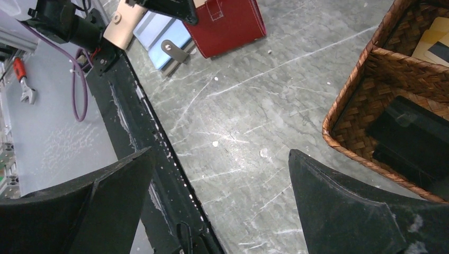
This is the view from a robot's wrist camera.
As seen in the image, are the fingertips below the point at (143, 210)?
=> No.
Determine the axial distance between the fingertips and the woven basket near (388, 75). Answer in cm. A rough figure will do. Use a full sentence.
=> In the pointing direction, the distance still to close between the jaws and the woven basket near (388, 75) is 11 cm.
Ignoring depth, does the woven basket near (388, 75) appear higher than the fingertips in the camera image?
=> Yes.
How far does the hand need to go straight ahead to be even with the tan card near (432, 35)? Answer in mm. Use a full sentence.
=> The tan card near (432, 35) lies ahead of the gripper tips, along the gripper axis, by 152 mm.
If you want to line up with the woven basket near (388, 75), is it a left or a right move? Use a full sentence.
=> To center on the woven basket near (388, 75), the arm must translate right.
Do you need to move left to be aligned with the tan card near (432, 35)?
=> no
